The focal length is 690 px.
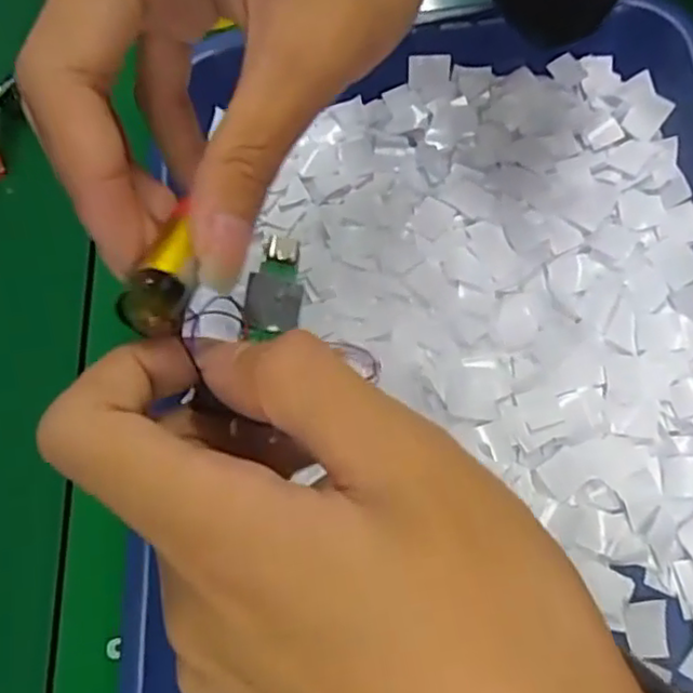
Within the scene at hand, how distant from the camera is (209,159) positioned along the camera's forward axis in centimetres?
15.7

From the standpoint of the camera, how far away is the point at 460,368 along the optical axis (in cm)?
28.2

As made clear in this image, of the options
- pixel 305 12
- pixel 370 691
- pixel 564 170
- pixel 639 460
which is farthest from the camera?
pixel 564 170

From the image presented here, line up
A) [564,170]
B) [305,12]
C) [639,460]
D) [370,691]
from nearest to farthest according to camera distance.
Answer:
1. [370,691]
2. [305,12]
3. [639,460]
4. [564,170]

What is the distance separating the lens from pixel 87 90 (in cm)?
13.9

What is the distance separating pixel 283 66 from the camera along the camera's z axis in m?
0.152

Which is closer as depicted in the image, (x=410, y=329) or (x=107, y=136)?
(x=107, y=136)

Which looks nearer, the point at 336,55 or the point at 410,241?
the point at 336,55

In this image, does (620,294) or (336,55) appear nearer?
(336,55)

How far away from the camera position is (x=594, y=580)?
276mm

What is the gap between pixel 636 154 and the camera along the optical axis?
1.003 feet

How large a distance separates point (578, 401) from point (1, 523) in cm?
35.6

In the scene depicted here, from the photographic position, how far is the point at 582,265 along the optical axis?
0.957ft

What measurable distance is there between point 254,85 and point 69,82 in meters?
0.042

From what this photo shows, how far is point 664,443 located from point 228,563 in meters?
0.209

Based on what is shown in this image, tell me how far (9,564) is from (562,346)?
0.355m

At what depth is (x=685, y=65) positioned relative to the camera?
30.7cm

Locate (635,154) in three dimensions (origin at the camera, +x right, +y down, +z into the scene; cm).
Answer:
(12.7, -8.6, 30.6)

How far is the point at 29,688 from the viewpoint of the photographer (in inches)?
15.80

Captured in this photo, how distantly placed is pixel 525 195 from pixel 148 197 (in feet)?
0.600

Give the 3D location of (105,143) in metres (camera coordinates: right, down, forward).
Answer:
(-0.053, -0.045, 0.144)

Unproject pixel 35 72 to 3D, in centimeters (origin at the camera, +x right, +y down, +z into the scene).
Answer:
(-6.5, -5.7, 13.5)

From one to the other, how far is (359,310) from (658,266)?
0.125 m
